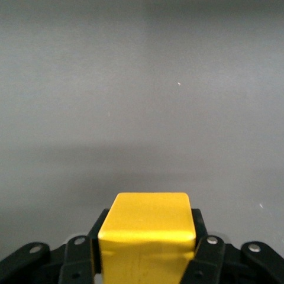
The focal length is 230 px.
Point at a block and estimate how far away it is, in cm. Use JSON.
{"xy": [146, 237], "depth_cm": 11.4}
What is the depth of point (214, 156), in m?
0.393
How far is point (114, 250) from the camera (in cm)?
11.5
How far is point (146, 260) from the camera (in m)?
0.116
